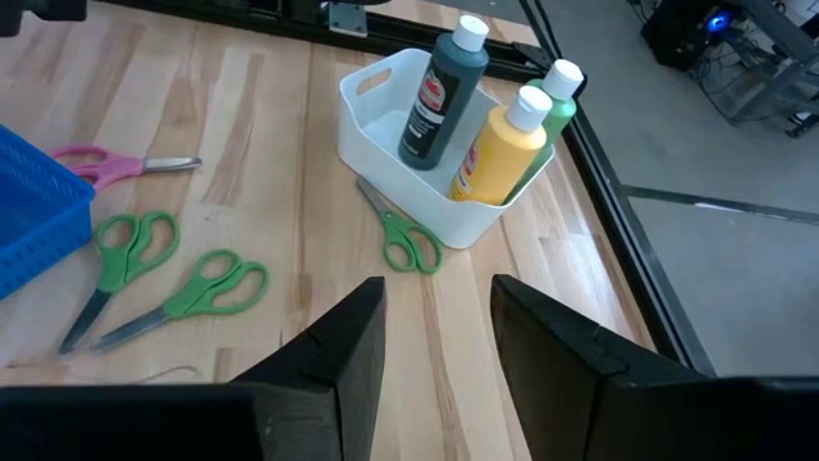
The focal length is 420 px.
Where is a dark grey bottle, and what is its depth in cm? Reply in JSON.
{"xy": [458, 62], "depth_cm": 35.6}
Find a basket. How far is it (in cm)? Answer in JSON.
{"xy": [46, 196], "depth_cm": 31.0}
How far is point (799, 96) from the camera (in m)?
2.822
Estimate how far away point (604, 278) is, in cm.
45.1
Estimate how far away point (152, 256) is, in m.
0.326
